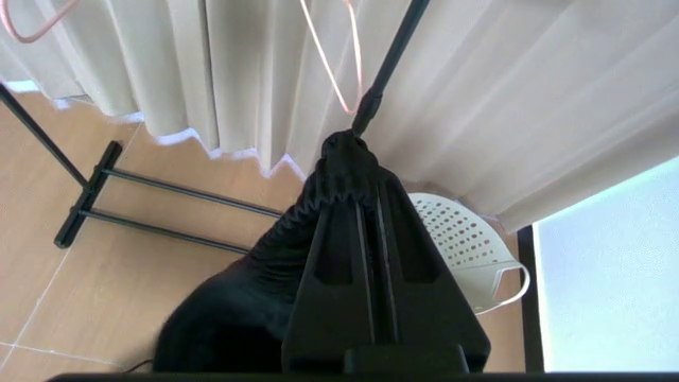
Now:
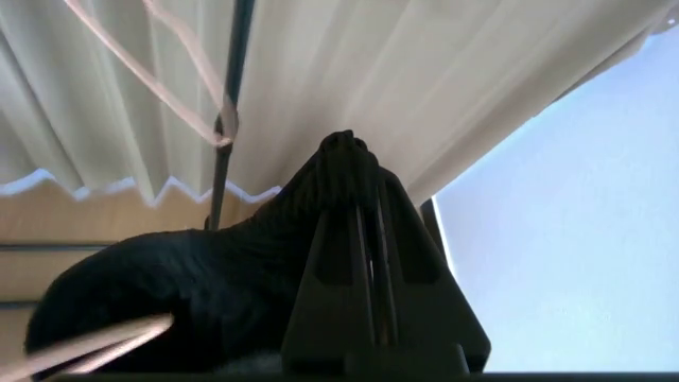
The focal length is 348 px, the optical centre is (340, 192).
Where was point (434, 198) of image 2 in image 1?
[535, 226]
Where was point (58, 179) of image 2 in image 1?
[202, 139]
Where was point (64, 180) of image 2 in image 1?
[206, 140]
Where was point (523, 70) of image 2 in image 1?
[676, 103]
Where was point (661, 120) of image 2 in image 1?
out of view
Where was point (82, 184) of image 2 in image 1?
[218, 145]
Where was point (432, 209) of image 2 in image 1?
[531, 236]
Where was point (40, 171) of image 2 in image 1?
[190, 129]
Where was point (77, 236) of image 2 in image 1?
[206, 188]
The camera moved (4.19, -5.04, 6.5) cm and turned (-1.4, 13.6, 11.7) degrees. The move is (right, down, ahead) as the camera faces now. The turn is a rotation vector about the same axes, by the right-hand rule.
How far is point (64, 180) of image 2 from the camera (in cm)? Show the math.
In image 1: (206, 140)
Lens distortion: too large to triangulate
Estimated depth ≈ 105.5 cm
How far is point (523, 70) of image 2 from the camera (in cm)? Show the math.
In image 1: (676, 103)
Lens distortion: small
Without the rotation = (676, 103) rotated by (1.4, -13.6, -11.7) degrees = (526, 60)
Shift in y = 60 − 70 = -10 px
Pixels from centre = 60 − 192 = -132 px
Depth = (focal length × move down − pixels from centre × move ahead) / shift = (348 × (-5.04) − (-132) × 6.5) / (-10) = (-1753.92 − (-858)) / (-10) = -895.92 / (-10) = 89.6 cm
